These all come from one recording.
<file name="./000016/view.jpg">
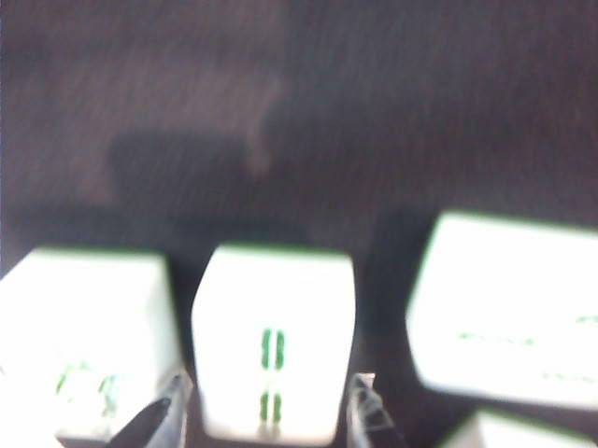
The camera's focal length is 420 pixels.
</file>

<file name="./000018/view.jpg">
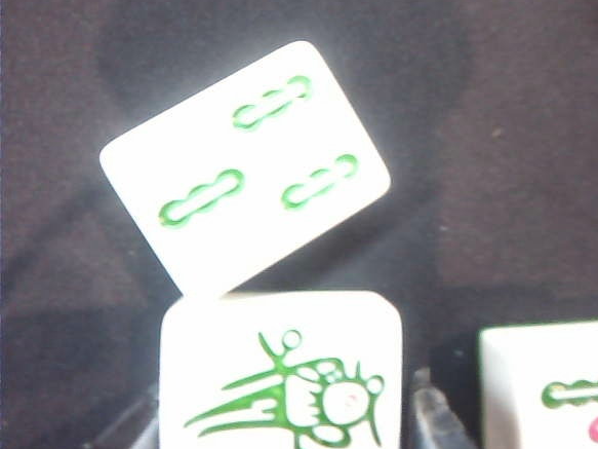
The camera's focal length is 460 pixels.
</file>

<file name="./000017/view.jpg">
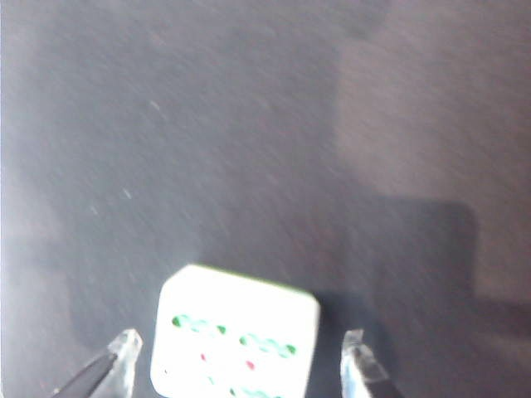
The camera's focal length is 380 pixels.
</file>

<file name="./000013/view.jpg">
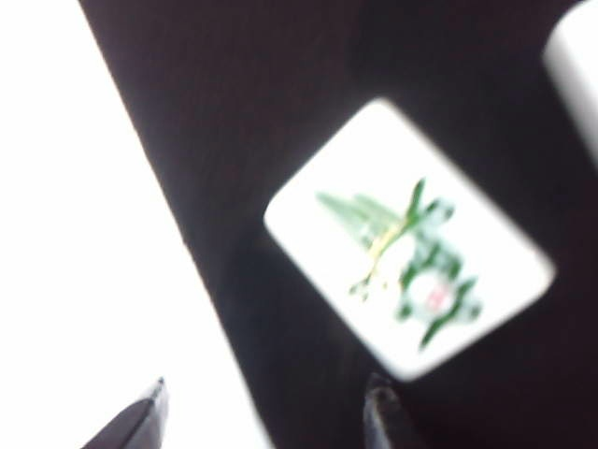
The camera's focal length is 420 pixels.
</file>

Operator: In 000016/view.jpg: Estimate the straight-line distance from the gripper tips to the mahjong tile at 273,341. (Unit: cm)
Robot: 1.5 centimetres
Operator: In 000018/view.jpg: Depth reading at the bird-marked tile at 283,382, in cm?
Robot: 8.4 centimetres
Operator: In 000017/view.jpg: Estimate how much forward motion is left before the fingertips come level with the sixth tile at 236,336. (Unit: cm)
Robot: 1.1 centimetres
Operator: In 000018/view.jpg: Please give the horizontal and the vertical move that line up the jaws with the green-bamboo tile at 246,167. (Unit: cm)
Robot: left 0.7 centimetres, up 4.5 centimetres
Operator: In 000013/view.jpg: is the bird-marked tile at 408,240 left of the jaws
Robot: nope
